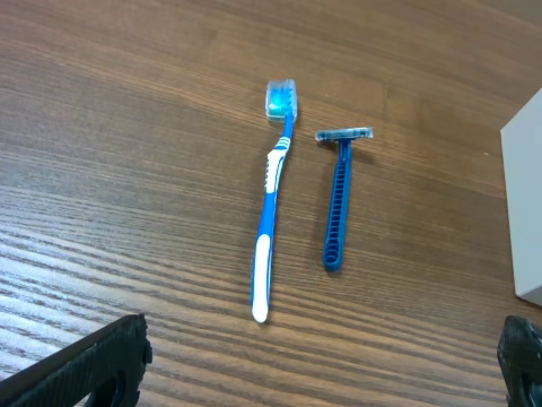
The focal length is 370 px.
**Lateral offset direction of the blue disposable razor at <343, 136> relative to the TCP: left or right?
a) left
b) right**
b

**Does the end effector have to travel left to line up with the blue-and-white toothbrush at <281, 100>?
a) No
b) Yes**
b

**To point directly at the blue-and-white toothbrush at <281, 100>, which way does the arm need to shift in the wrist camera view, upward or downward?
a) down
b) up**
b

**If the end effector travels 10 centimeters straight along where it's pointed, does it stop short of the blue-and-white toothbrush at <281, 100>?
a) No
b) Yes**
b

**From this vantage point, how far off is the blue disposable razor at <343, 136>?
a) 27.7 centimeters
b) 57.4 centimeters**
a

